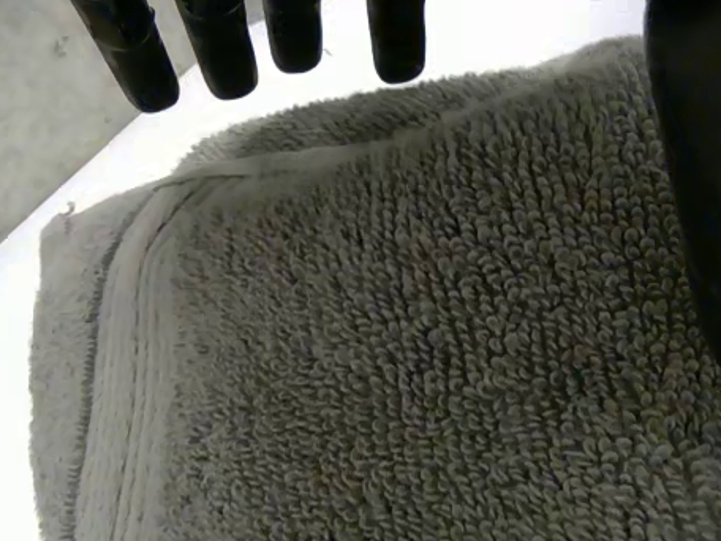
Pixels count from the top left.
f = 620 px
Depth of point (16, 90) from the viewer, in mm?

668 mm.

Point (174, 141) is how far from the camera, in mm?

624 mm.

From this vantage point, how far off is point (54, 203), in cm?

65.3 cm.

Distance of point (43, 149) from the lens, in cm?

68.3 cm.

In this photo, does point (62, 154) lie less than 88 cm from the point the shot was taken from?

Yes.

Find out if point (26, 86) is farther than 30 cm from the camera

Yes.

